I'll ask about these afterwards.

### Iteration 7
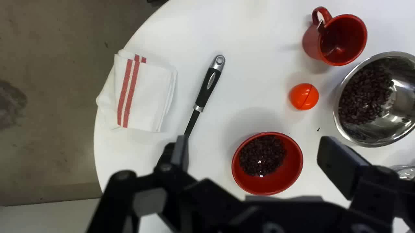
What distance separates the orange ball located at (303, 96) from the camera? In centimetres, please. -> 49.9 centimeters, roughly.
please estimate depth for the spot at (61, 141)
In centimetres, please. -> Estimated at 147.1 centimeters.
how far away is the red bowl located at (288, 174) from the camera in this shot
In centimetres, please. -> The depth is 58.1 centimeters.
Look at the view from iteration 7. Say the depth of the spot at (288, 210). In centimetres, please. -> That's 9.4 centimeters.

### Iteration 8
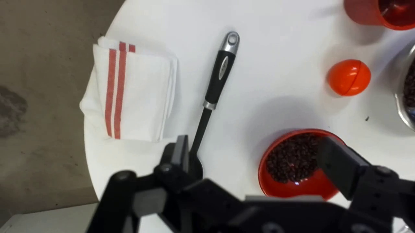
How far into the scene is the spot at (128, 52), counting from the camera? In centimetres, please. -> The camera is 35.5 centimeters from the spot at (128, 52).
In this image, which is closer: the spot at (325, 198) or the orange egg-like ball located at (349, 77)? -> The orange egg-like ball located at (349, 77) is closest.
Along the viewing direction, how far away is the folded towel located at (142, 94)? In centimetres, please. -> About 36.6 centimeters from the camera.

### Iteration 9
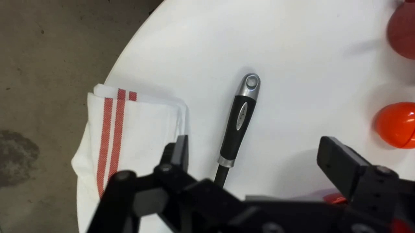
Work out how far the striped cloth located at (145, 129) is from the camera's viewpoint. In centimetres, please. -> Maybe 29.7 centimeters.
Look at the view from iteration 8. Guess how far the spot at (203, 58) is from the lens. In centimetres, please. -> Around 40.1 centimeters.

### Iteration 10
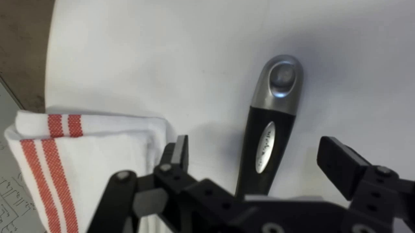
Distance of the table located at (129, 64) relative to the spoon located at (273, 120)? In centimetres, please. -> 11.1 centimeters or so.

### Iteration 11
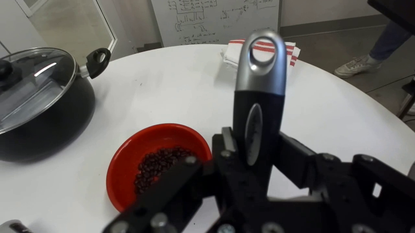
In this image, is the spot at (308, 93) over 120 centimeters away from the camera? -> no
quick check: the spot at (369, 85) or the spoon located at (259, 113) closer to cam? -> The closer one is the spoon located at (259, 113).
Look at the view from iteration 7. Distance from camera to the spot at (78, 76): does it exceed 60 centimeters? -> yes
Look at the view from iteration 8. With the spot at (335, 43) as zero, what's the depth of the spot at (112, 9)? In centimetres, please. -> Around 74.3 centimeters deeper.
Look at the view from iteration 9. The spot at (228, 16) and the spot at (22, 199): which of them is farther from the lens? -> Probably the spot at (22, 199).
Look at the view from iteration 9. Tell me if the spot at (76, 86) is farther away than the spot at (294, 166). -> yes
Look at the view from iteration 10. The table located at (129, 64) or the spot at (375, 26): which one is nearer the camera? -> Closer: the spot at (375, 26)
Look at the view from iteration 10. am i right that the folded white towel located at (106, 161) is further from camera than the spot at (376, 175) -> yes
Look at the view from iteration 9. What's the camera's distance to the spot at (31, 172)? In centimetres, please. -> Depth: 132.4 centimeters.
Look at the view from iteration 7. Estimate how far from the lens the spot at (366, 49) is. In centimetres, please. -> That's 51.5 centimeters.
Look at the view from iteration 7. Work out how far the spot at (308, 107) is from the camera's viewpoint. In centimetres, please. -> About 50.8 centimeters.
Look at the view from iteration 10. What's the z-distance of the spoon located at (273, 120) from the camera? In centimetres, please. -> 15.4 centimeters or so.
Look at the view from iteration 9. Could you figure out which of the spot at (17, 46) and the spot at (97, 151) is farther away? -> I'd go with the spot at (17, 46).
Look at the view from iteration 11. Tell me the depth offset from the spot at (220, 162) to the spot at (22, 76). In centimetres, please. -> 35.9 centimeters behind.
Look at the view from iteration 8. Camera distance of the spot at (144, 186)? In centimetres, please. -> 10.8 centimeters or so.
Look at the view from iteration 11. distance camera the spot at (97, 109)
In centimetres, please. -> Somewhere near 55.6 centimeters.
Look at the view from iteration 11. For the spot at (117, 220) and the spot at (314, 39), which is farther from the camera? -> The spot at (314, 39), it's more distant.
